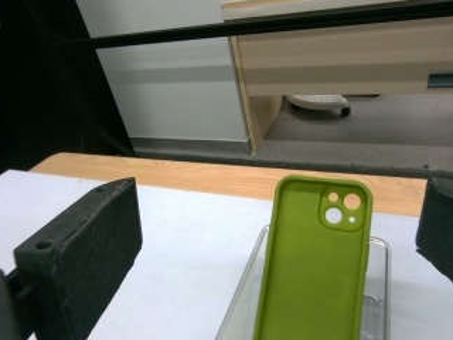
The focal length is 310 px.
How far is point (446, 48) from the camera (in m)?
1.117
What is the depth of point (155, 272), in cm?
33.3
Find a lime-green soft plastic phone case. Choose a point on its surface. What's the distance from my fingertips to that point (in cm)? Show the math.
Where the fingertips would meet: at (275, 193), depth ≈ 11.2 cm
Lime-green soft plastic phone case: at (317, 247), depth ≈ 24.2 cm
Ahead = object depth − fingertip depth = 24.2 − 11.2 = 13.0 cm
Right of the fingertips ≈ 4.4 cm
Down from the fingertips ≈ 5.2 cm
Straight-line distance = √(ahead² + right² + down²) = √(13.0² + 4.4² + 5.2²) = 14.7 cm
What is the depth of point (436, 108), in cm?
179.5
